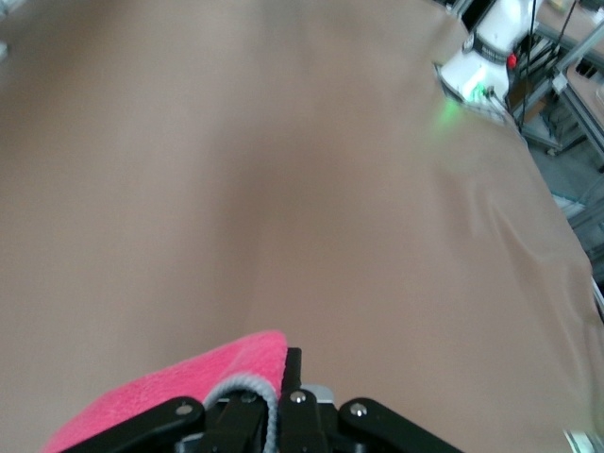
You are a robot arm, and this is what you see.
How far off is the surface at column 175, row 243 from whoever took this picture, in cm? Estimated at 46.7 centimetres.
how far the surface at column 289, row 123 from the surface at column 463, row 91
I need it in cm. Around 66.6 centimetres, point to point.
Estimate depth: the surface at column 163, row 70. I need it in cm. That's 64.4 centimetres.
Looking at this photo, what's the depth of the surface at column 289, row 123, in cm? Somewhere near 69.1 centimetres.
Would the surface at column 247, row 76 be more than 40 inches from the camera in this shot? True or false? false
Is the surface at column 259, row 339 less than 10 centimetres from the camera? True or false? false
